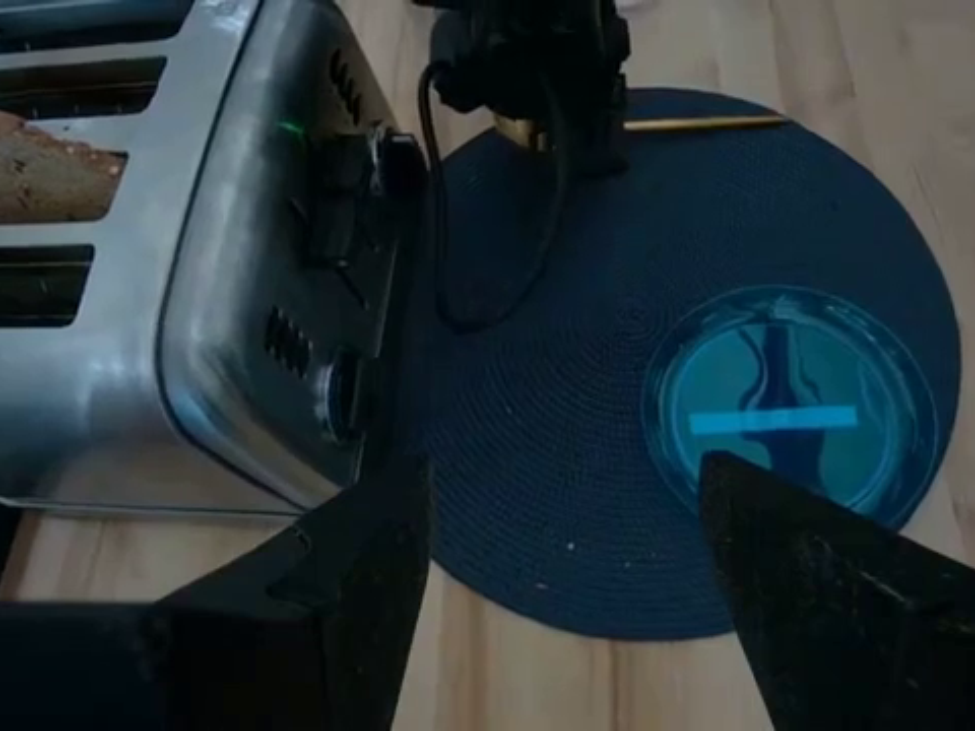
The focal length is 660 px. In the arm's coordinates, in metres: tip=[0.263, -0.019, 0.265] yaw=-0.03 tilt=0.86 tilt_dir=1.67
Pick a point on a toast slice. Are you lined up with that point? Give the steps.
Toast slice: pixel (41, 165)
Where the gripper would land if lowered vertically: (619, 653)
Offset right in the picture ≈ -0.235 m
Offset up in the picture ≈ 0.181 m
Picture right, in the arm's axes = (cos(yaw), sin(yaw)) = (cos(-0.03), sin(-0.03)) = (1.000, -0.030)
Picture up, in the arm's axes = (-sin(yaw), cos(yaw)) = (0.030, 1.000)
Move = offset right × picture right + offset up × picture up = -0.235 × (1.000, -0.030) + 0.181 × (0.030, 1.000) = (-0.230, 0.188) m
New position = tip + move = (0.263, -0.019) + (-0.230, 0.188) = (0.033, 0.169) m
Distance to move = √((-0.230)² + 0.188²) = 0.297 m
Lined up (within 0.02 m)? 0.297 ≥ 0.02, so no
